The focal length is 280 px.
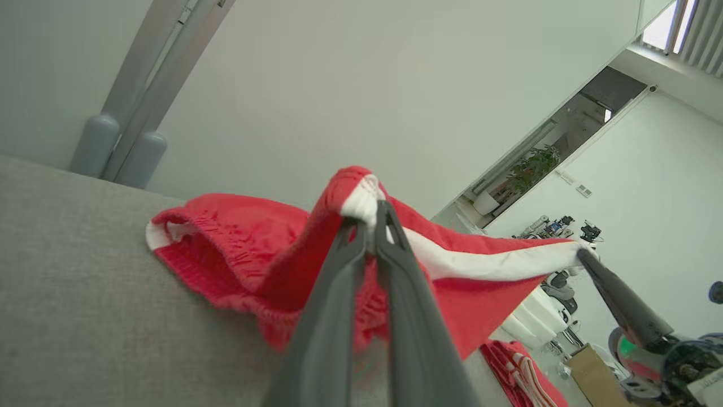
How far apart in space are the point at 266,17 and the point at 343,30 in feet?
0.417

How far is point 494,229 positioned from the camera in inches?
150.63

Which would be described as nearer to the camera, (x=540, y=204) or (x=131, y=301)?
(x=131, y=301)

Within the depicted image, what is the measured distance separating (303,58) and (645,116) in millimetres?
4202

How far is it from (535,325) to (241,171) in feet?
6.548

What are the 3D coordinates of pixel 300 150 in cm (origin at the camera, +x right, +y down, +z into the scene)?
(-13.2, -9.5, 59.5)

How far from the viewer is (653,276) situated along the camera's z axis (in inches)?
101.69

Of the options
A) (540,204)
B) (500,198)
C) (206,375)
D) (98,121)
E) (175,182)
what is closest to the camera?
(206,375)

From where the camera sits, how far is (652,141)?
2.867m

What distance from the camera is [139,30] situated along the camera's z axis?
0.345 metres

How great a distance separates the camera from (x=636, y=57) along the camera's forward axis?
9.272 ft

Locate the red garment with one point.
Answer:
(446, 305)

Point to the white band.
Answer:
[486, 262]

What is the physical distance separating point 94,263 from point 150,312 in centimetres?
4.0

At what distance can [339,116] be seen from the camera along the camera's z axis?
0.579m

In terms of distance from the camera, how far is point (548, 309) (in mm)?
1711

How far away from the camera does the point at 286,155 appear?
587mm

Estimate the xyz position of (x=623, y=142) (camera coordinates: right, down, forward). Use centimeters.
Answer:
(302.0, -60.2, 306.0)

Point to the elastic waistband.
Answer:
(197, 248)
